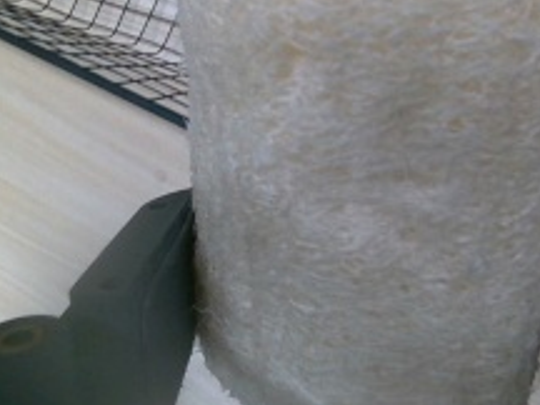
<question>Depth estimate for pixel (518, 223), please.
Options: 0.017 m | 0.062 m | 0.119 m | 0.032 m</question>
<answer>0.062 m</answer>
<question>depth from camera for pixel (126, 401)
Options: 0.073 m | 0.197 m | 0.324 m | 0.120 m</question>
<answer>0.073 m</answer>
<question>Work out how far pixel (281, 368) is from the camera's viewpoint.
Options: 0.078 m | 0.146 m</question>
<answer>0.078 m</answer>
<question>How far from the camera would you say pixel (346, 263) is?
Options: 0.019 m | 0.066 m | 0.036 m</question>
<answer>0.066 m</answer>
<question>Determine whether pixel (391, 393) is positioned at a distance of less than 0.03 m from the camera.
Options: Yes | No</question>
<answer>No</answer>
